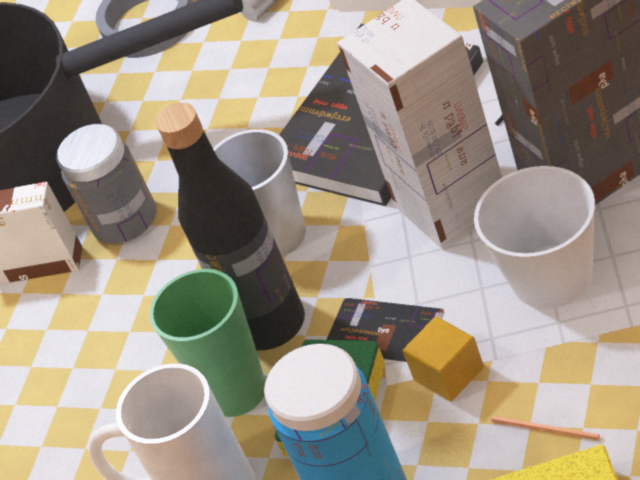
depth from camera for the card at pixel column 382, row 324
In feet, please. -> Maybe 4.5 ft.
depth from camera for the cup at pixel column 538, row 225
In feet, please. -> Maybe 4.5 ft.
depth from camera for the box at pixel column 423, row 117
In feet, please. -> Maybe 4.3 ft.
